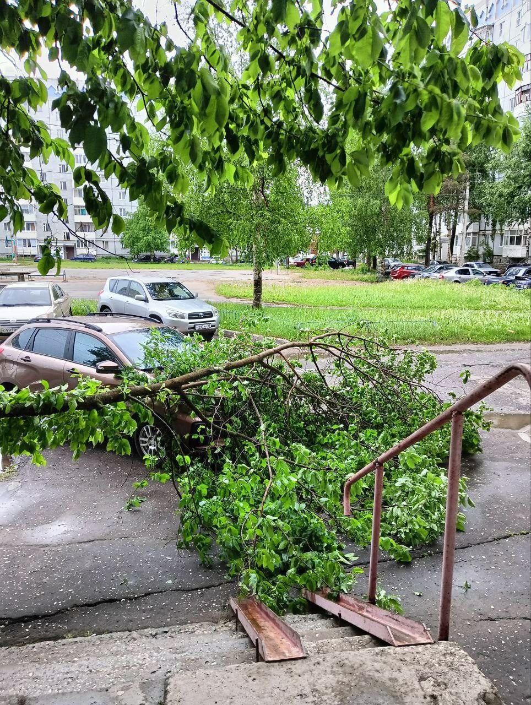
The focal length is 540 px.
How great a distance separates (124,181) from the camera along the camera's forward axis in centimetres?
337

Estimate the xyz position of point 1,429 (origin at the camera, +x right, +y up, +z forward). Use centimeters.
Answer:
(-160, -47, 330)

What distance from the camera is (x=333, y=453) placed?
16.2 feet

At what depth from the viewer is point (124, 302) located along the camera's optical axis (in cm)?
1574

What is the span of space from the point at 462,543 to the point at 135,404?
3.33 m

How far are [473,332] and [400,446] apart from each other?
605 inches

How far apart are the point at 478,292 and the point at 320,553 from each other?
88.8 ft

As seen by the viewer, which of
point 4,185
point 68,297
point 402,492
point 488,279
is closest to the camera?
point 4,185

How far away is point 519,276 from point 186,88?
36414 mm

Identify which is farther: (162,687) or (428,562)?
(428,562)

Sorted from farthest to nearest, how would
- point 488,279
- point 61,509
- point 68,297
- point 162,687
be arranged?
point 488,279, point 68,297, point 61,509, point 162,687

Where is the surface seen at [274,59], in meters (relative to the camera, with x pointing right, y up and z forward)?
(0.06, 1.98, 3.68)

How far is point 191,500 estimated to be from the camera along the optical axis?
4309 mm

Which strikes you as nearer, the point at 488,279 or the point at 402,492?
the point at 402,492

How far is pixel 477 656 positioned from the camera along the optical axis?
3.45 m

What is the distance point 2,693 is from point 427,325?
54.0 feet

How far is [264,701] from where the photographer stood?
1.95 m

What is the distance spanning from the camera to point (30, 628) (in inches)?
153

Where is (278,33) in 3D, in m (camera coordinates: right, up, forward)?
(0.08, 1.87, 3.19)

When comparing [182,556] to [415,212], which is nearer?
[182,556]

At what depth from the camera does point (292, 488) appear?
3.79 meters

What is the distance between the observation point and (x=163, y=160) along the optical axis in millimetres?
3428

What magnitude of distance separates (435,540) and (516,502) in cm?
155
